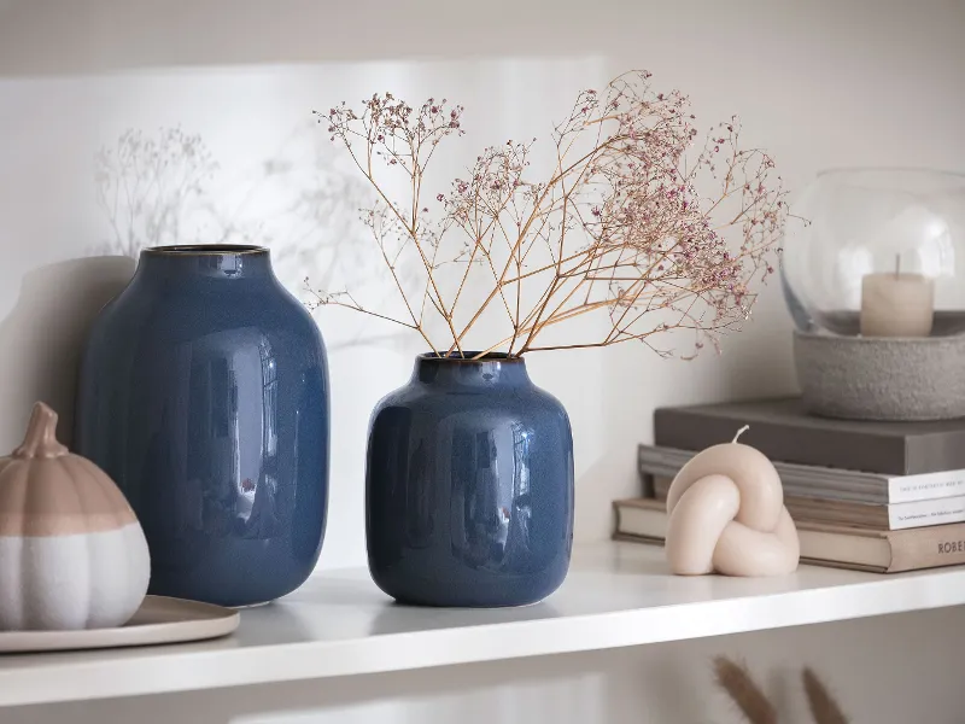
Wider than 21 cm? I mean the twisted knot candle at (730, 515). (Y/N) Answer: N.
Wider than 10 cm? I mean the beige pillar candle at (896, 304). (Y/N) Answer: N.
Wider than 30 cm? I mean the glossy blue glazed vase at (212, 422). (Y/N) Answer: N.
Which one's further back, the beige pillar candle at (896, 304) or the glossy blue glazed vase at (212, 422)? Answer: The beige pillar candle.
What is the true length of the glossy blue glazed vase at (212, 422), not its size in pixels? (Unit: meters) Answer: 0.224 m.
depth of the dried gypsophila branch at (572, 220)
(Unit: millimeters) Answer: 1588 mm.
